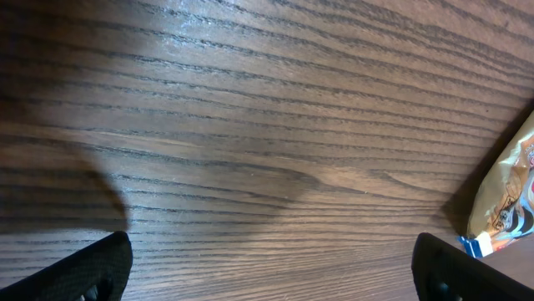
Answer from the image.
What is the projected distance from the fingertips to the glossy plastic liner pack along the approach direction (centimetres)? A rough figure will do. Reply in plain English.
The along-axis distance from the fingertips to the glossy plastic liner pack works out to 10 cm.
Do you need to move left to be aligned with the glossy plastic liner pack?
No
